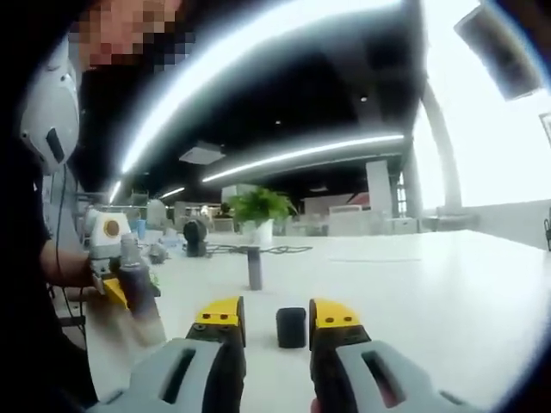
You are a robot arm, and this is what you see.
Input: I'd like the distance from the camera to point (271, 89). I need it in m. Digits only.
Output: 2.216
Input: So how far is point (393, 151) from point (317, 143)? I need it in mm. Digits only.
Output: 2190
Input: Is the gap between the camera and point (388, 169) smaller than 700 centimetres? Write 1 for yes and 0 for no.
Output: 1
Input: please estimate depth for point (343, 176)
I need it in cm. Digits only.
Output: 497.2
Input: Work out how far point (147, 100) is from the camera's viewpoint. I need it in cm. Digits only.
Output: 177.7
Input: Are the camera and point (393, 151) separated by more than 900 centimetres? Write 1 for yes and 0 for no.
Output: 0
